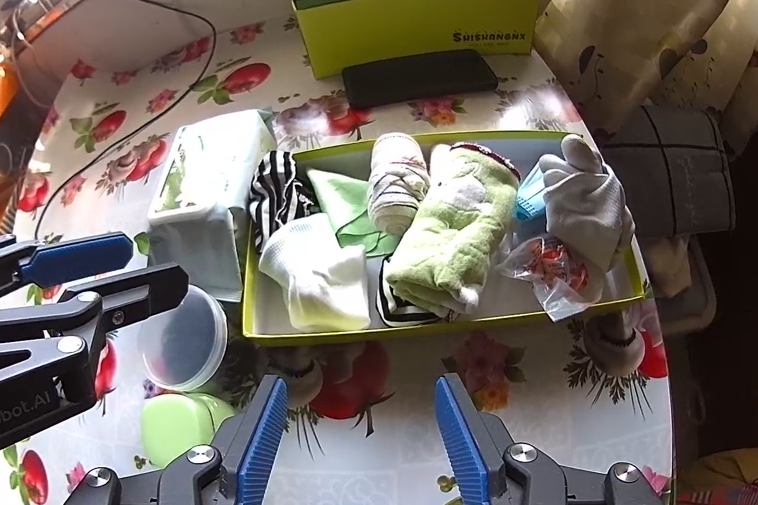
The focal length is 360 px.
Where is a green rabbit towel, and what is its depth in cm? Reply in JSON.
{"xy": [439, 264], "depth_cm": 19.6}
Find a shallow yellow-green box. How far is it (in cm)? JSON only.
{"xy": [360, 30], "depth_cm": 31.9}
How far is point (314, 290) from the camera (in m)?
0.228
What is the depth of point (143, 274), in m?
0.117
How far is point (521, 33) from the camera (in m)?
0.323
